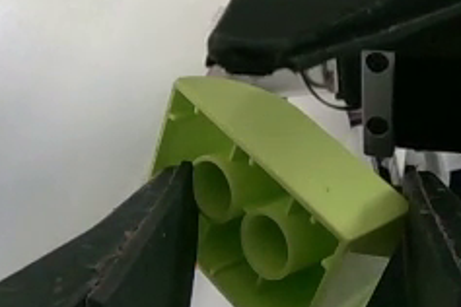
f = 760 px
For the yellow-green lego, the width is 3.5 cm.
The object referred to as the yellow-green lego is roughly 5.3 cm long.
Along the camera's viewing axis, the yellow-green lego is 13.1 cm out.
